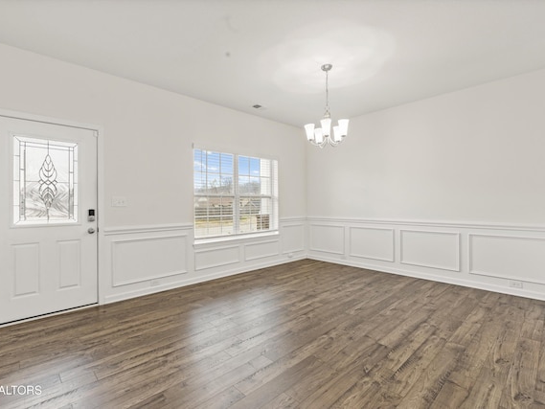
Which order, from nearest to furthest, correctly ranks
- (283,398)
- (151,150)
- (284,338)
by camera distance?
(283,398) < (284,338) < (151,150)

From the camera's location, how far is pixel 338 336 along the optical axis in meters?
2.63

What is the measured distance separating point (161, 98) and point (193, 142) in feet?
2.42

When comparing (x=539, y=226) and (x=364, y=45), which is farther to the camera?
(x=539, y=226)

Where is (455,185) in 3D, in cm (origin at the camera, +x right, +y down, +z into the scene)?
(266, -28, 429)

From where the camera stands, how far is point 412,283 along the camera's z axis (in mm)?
4357

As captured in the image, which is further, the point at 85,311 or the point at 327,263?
the point at 327,263

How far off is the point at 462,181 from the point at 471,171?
0.56 ft

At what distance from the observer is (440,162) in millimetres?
4430

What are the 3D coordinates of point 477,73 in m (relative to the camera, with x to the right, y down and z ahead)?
(2.52, -1.62, 3.63)

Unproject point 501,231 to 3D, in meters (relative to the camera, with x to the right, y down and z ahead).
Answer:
(3.03, 0.36, 3.93)

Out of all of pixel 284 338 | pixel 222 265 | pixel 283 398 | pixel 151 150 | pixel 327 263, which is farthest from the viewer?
pixel 327 263

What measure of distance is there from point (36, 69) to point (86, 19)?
105 centimetres

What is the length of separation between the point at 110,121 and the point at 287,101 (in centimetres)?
250

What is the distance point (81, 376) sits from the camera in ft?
6.43

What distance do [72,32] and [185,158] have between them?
75.8 inches

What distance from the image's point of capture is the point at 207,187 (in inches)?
179

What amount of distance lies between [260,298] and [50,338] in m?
2.16

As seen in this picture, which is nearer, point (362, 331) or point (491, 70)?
point (362, 331)

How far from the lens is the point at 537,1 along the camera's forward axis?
92.8 inches

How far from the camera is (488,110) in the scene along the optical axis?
398cm

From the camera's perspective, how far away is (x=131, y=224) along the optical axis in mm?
3640

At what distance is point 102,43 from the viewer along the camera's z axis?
2.77 meters
